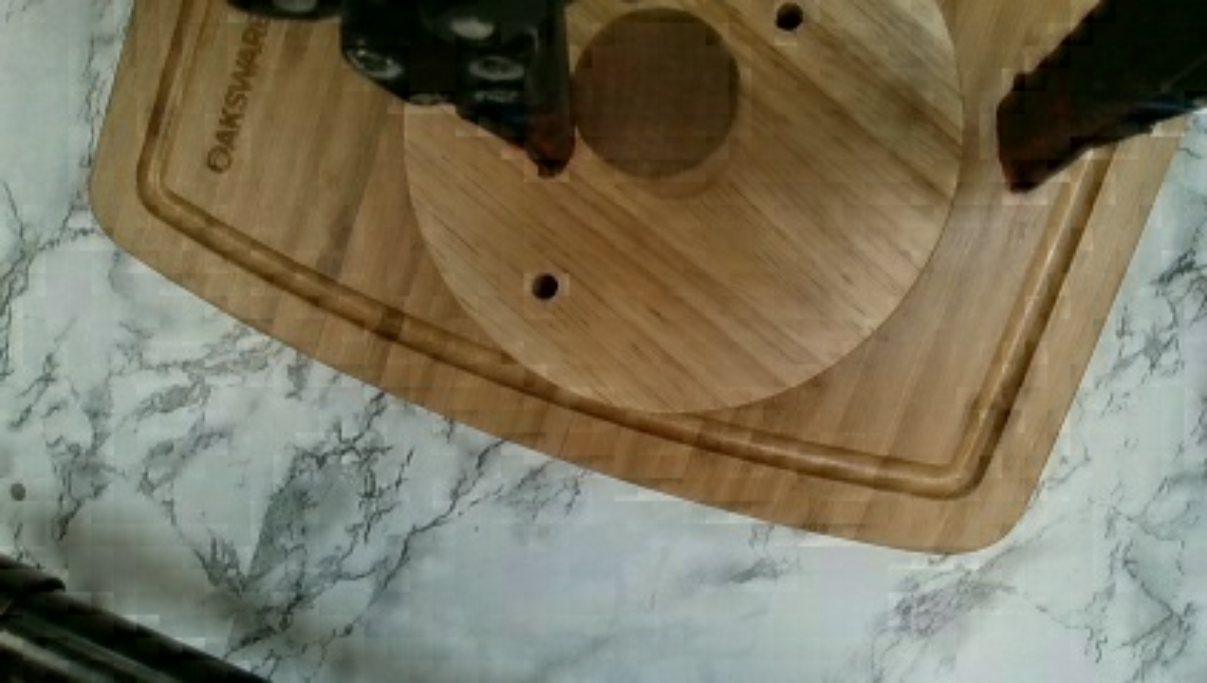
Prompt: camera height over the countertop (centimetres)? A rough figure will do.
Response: 27 centimetres

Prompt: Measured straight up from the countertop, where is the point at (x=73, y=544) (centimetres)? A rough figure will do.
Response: 0 centimetres

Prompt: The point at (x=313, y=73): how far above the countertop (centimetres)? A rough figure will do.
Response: 2 centimetres

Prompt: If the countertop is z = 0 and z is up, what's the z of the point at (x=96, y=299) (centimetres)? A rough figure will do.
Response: 0 centimetres

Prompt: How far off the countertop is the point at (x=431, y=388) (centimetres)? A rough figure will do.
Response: 2 centimetres

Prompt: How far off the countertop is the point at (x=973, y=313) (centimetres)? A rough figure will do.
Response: 2 centimetres

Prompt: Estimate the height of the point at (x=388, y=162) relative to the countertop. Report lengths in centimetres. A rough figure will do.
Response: 2 centimetres

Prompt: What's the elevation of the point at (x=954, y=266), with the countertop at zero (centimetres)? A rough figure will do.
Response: 2 centimetres

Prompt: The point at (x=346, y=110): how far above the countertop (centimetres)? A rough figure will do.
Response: 2 centimetres

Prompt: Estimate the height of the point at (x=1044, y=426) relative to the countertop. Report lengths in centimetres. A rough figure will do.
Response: 2 centimetres

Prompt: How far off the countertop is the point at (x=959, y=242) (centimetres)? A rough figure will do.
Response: 2 centimetres

